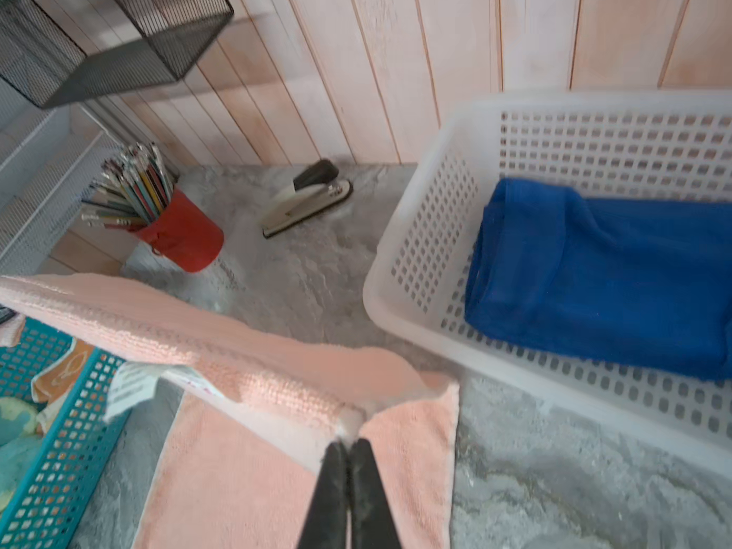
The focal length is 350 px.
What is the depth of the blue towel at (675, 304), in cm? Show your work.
Actual size ≈ 14.5 cm
Edge pixels: (667, 369), (690, 202)
Apparent size = √((690 - 667)² + (369 - 202)²) = 169 px
Depth = focal length × actual size / apparent size = 350 × 14.5 / 169 = 30.0 cm
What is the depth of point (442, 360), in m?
0.367
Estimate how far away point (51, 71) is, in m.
0.509
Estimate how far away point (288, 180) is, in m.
0.614
